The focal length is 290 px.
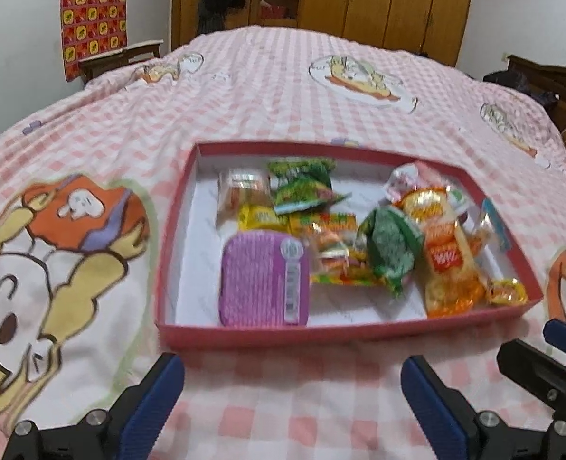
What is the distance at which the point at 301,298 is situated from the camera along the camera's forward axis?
0.15 m

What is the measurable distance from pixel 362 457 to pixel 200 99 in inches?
19.55

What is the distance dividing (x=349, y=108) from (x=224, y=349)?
1.542 ft

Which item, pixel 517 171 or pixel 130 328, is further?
pixel 517 171

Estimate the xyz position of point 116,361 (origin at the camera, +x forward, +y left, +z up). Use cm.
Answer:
(12.9, 9.3, -6.9)

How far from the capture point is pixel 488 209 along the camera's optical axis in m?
0.21

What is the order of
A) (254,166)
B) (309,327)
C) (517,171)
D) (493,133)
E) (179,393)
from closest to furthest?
(179,393), (309,327), (254,166), (517,171), (493,133)

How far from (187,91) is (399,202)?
1.502ft

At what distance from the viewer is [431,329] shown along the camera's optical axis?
0.509 ft

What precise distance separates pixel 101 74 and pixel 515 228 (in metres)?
2.38

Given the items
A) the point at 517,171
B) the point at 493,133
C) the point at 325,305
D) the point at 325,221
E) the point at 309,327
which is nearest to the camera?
the point at 309,327

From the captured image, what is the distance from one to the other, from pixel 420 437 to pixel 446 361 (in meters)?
0.06

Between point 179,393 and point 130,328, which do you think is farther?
point 130,328

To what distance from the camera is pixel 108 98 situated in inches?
17.79

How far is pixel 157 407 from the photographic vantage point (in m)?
0.07

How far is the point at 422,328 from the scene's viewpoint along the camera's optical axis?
0.488 feet

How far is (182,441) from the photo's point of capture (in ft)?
0.35

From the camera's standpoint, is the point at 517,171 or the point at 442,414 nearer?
the point at 442,414

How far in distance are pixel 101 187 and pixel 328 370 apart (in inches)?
9.88

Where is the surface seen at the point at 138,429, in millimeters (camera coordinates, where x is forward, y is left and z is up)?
(61, 43, -55)

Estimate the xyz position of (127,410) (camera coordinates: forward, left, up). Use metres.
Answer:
(0.064, 0.047, -0.050)

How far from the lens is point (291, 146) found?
10.05 inches

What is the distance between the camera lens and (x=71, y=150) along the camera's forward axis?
28.0 centimetres
